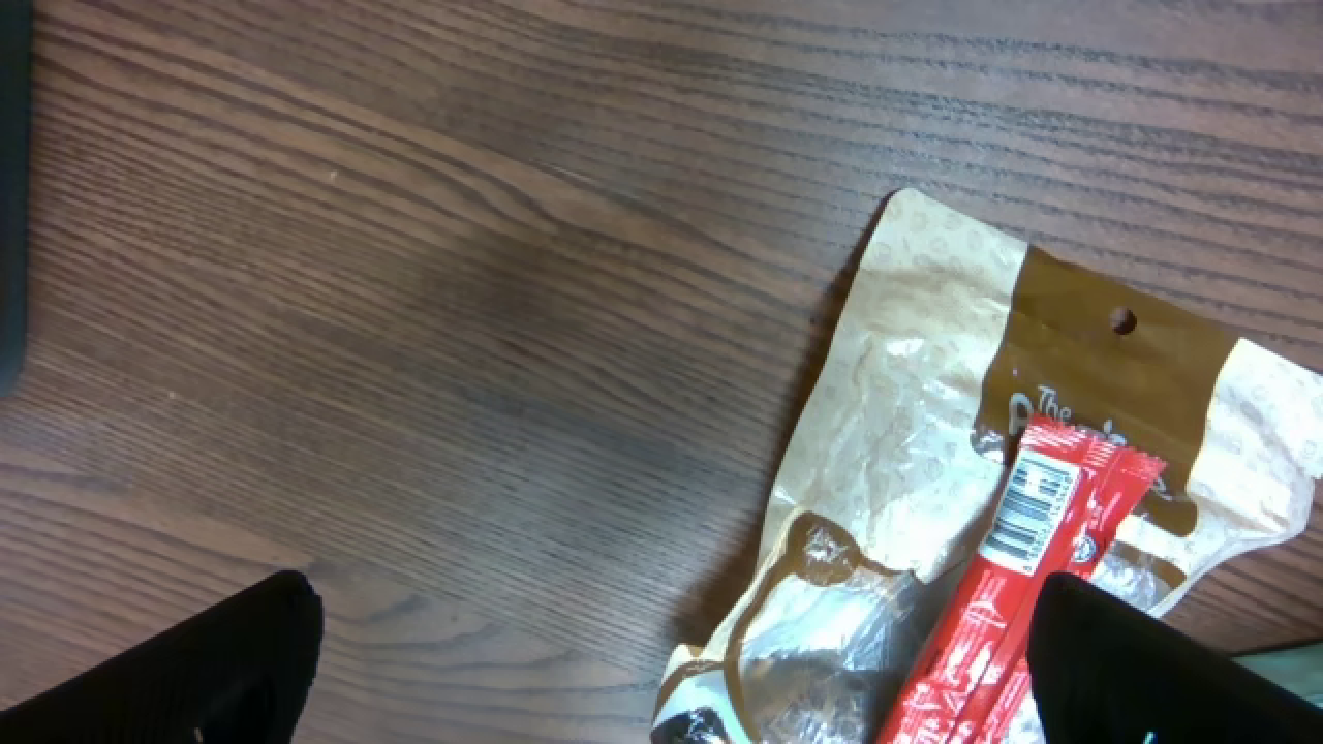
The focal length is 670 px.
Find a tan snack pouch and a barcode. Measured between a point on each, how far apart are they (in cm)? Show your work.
Tan snack pouch: pixel (989, 333), depth ~ 19.4 cm
Barcode: pixel (1040, 486), depth ~ 17.7 cm
Gap across the image ~ 4.2 cm
Depth gap = 19.4 - 17.7 = 1.7 cm
Distance = sqrt(gap across the image**2 + depth gap**2) = sqrt(4.2**2 + 1.7**2) = 4.5 cm
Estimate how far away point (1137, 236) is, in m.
0.193
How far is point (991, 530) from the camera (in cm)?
18.5
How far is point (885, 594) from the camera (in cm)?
20.5
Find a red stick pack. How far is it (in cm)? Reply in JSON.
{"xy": [1082, 478], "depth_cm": 17.5}
